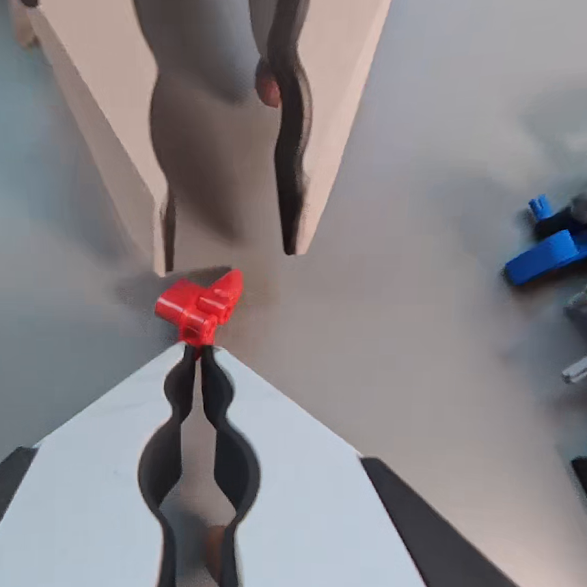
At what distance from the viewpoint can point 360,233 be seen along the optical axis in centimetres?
18.8

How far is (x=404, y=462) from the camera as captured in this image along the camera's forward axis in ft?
0.545

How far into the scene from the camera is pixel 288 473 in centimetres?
8.8

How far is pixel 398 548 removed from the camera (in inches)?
2.97

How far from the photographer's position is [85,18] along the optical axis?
115mm

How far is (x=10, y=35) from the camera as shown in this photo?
177 mm

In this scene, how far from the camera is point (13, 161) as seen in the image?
16.4cm

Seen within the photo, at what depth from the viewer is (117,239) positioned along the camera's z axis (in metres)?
0.165
